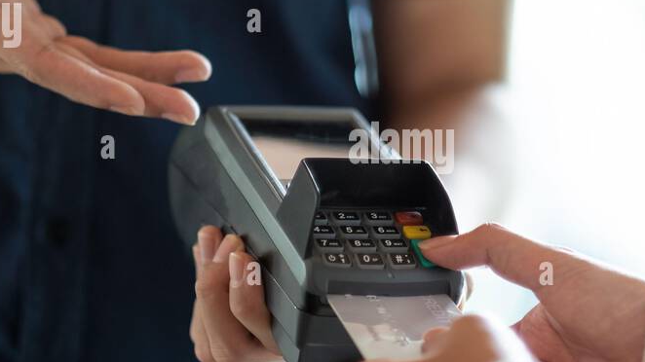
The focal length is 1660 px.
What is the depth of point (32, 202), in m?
0.91
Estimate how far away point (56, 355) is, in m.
0.92
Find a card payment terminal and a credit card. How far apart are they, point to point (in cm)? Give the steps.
Card payment terminal: at (313, 215), depth ~ 74.9 cm
Credit card: at (392, 322), depth ~ 72.7 cm
Offset across the image ~ 5.8 cm
Depth offset = 74.9 - 72.7 = 2.2 cm
Straight-line distance = sqrt(offset across the image**2 + depth offset**2) = sqrt(5.8**2 + 2.2**2) = 6.2 cm
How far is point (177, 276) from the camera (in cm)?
95.5
